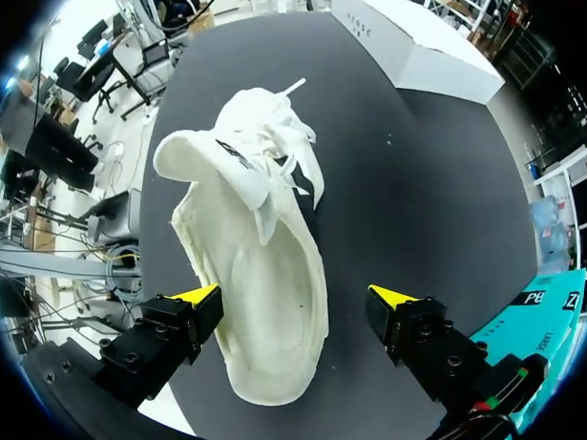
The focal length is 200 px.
farther item, point 234,68 vs point 329,283 - Point 234,68.
extra camera distance point 136,157 compared to point 150,199 - 93 cm.
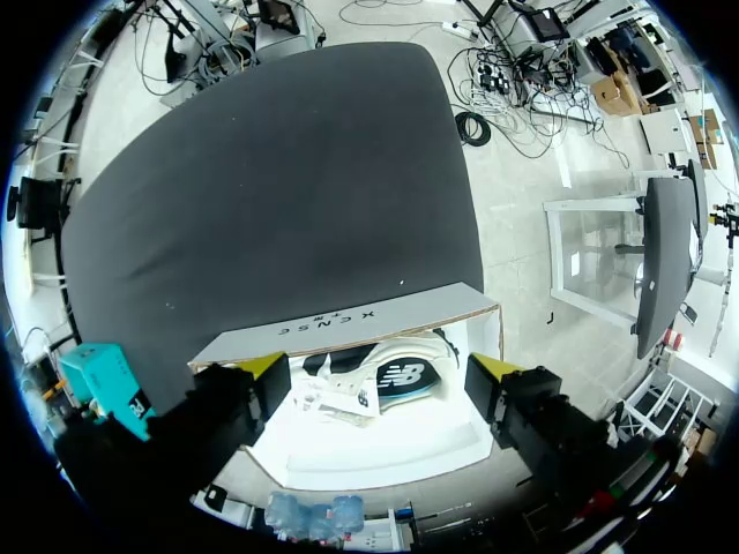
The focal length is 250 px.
farther item, point 177,312 vs point 498,159 - Point 498,159.
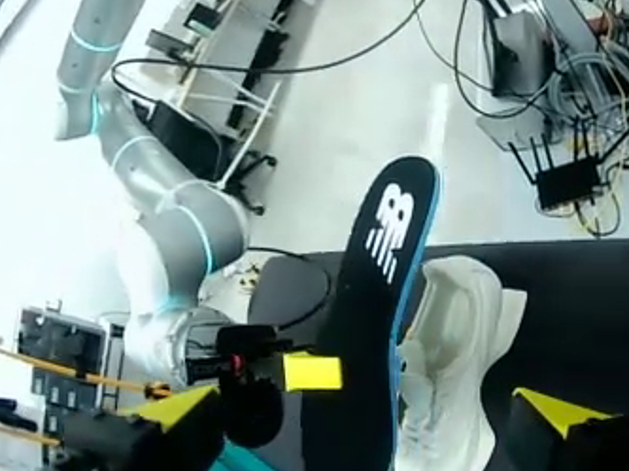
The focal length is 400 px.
farther item, point 133,120 vs point 575,21 - Point 575,21.
